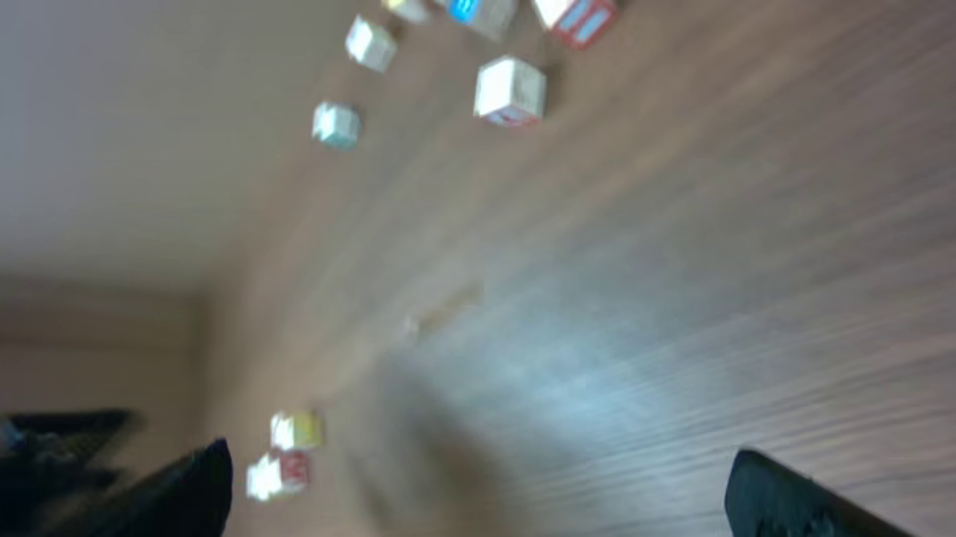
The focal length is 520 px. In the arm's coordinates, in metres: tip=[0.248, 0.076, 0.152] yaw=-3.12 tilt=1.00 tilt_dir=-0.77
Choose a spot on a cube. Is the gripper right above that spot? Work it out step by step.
Cube: pixel (510, 80)
Going straight down, the gripper lands at: (792, 434)
Error right in the image ≈ -0.125 m
Error up in the image ≈ 0.206 m
Image right, in the arm's axes = (cos(yaw), sin(yaw)) = (cos(-3.12), sin(-3.12)) = (-1.000, -0.022)
Image up, in the arm's axes = (-sin(yaw), cos(yaw)) = (0.022, -1.000)
Move = error right · image right + error up · image up = -0.125 · (-1.000, -0.022) + 0.206 · (0.022, -1.000) = (0.130, -0.203) m
Target = tip + move = (0.248, 0.076) + (0.130, -0.203) = (0.378, -0.127) m
Length of the move = √(0.130² + (-0.203)²) = 0.241 m
Lined up (within 0.02 m)? 0.241 ≥ 0.02, so no
